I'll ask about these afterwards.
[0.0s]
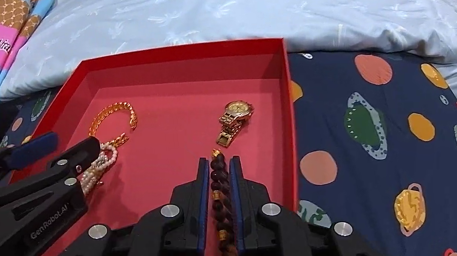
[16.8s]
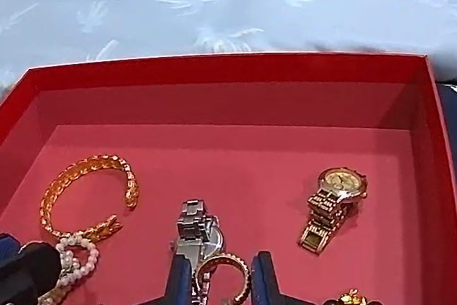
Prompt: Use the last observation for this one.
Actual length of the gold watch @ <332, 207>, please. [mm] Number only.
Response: 42

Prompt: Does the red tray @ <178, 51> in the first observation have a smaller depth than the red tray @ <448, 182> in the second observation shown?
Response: Nope

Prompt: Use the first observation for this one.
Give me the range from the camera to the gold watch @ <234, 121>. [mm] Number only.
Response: 191

